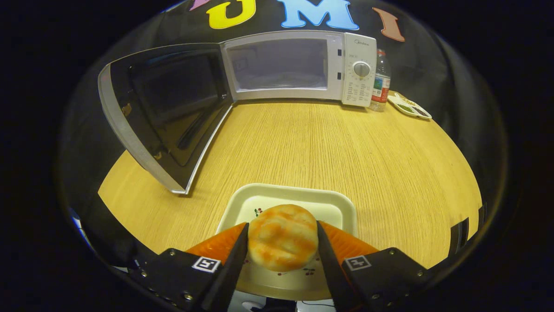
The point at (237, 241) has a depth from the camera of 0.098 m.
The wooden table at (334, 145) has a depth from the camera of 0.254 m.
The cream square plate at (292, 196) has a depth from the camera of 0.182 m.
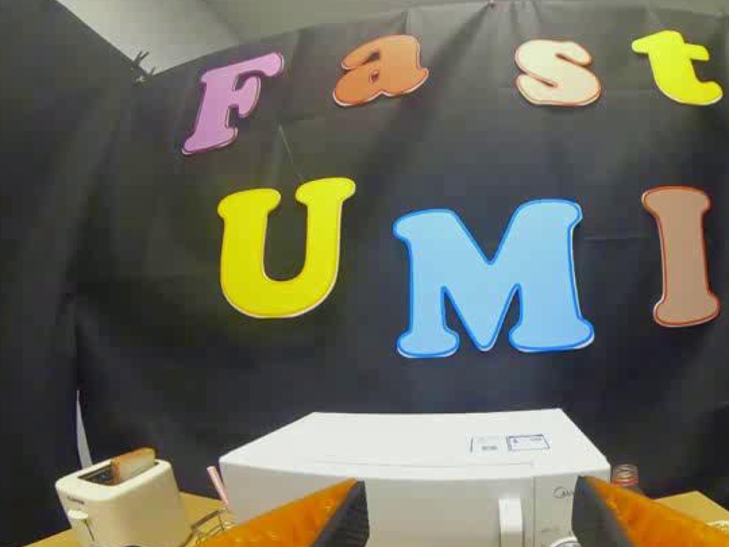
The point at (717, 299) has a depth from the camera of 0.598 m.
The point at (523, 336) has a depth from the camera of 0.709 m.
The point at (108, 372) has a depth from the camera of 0.919 m.
